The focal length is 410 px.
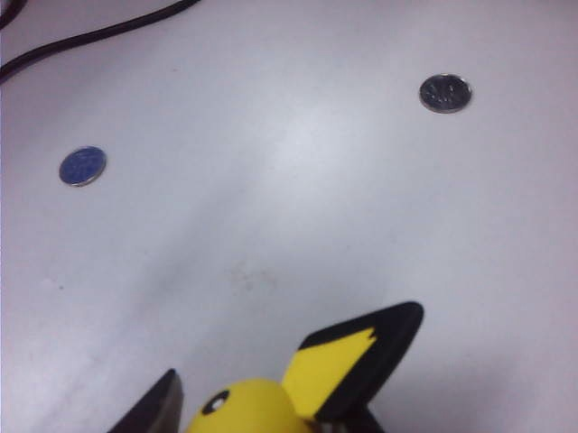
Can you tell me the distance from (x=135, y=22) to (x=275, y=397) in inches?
7.62

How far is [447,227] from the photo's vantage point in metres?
0.130

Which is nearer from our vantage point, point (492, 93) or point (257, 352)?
point (257, 352)

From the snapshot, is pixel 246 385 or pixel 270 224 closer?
pixel 246 385

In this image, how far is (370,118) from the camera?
6.10 inches

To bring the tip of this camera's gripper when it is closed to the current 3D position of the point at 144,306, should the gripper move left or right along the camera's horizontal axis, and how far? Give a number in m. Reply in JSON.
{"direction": "left", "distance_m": 0.039}

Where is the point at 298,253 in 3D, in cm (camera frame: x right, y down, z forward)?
(0.1, 1.3, 13.3)

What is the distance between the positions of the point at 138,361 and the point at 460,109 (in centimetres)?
13.8

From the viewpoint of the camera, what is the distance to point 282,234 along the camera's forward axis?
13.7cm

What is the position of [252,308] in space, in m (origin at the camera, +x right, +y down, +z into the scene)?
(-0.013, 0.029, 0.127)

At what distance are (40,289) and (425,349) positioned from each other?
12.7 cm

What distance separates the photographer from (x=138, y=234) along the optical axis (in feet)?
0.479

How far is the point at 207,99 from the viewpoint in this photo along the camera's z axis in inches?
6.80

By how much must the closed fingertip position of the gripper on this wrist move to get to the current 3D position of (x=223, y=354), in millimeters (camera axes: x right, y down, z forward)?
(-12, 4, 26)

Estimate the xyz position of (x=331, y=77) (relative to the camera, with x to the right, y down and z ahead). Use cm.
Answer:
(1.5, -5.6, 16.8)

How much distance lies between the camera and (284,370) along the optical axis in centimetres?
11.7

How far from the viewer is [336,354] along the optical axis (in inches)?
3.22

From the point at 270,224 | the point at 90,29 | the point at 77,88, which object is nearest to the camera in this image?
the point at 270,224

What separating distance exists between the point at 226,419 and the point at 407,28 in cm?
16.5

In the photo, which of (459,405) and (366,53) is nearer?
(459,405)

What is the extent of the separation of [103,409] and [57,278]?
49 mm

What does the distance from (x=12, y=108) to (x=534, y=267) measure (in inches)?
8.67

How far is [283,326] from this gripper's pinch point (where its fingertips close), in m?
0.028

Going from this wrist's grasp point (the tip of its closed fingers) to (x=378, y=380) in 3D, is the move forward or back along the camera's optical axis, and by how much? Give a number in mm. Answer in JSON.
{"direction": "back", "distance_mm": 22}

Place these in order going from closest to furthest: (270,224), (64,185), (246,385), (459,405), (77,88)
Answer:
(246,385), (459,405), (270,224), (64,185), (77,88)

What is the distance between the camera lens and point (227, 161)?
0.156 m

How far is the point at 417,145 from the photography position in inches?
5.76
